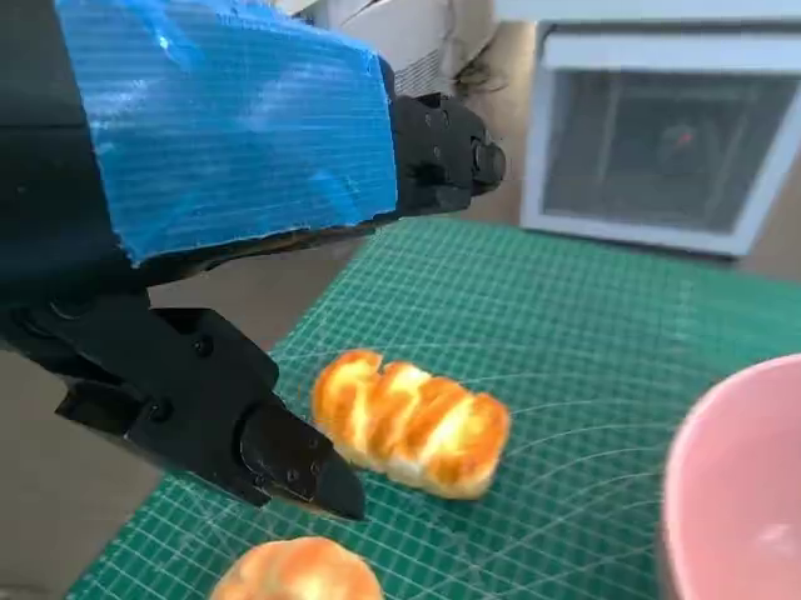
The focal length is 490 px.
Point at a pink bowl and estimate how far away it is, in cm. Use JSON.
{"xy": [732, 478], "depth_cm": 20.4}
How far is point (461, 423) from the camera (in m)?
0.251
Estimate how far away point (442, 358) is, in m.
0.335
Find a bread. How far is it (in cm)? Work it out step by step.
Location: (407, 424)
Endpoints: (314, 386), (499, 460)
Apparent size = √((499 − 314)² + (460 − 386)²) = 199 px
Actual size ≈ 10.8 cm
Distance = focal length × actual size / apparent size = 490 × 10.8 / 199 = 26.6 cm
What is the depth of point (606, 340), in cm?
33.4
